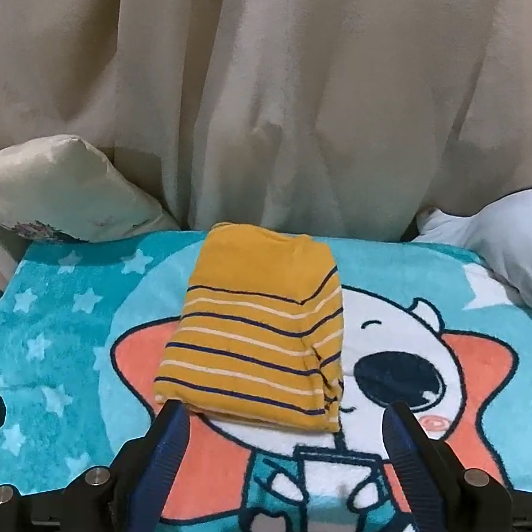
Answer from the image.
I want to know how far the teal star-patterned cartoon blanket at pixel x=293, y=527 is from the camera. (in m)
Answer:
0.324m
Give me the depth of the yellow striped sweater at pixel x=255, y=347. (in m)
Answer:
0.376m
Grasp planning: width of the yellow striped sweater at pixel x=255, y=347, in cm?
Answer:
18.6cm
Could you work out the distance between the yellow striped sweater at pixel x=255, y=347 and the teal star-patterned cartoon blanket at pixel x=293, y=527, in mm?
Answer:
200mm
